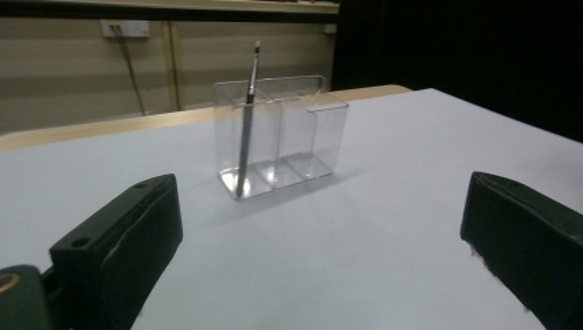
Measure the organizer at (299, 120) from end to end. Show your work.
Actual size ~ 13.0 cm
Endpoints: (216, 141), (341, 132)
Apparent size = sqrt((341 - 216)**2 + (141 - 132)**2) = 125 px
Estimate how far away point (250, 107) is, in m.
0.25
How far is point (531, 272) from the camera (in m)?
0.07
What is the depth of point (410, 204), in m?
0.32
